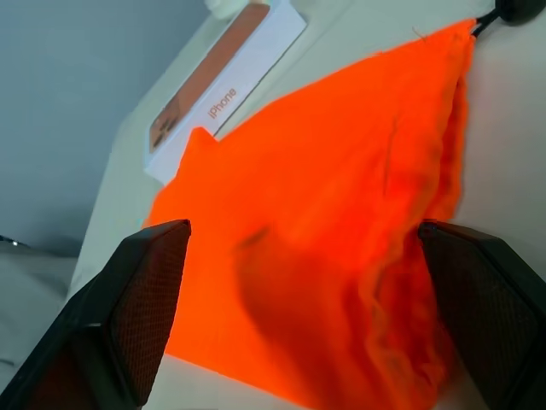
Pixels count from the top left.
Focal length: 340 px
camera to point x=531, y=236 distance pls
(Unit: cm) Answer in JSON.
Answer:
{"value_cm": 8.4}
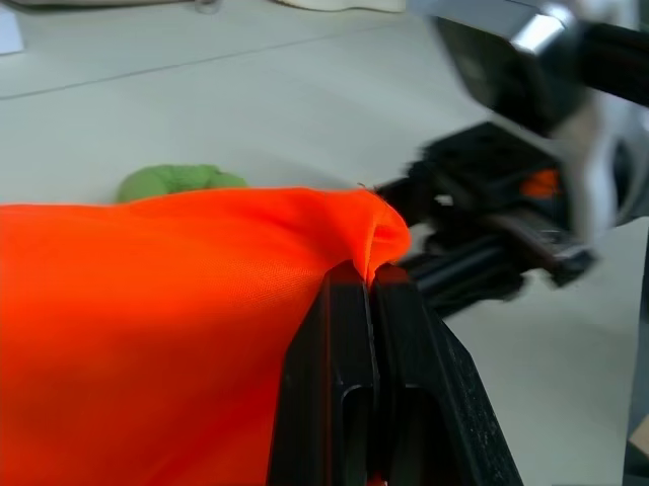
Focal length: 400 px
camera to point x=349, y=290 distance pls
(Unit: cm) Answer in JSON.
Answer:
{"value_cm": 7.5}
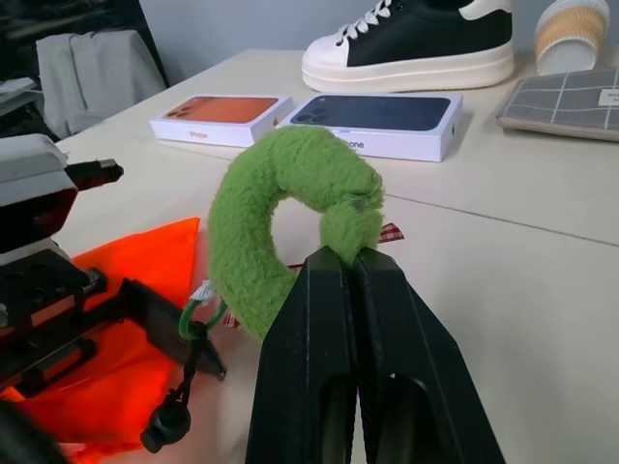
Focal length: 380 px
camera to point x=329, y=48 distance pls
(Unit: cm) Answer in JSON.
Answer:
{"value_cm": 50.2}
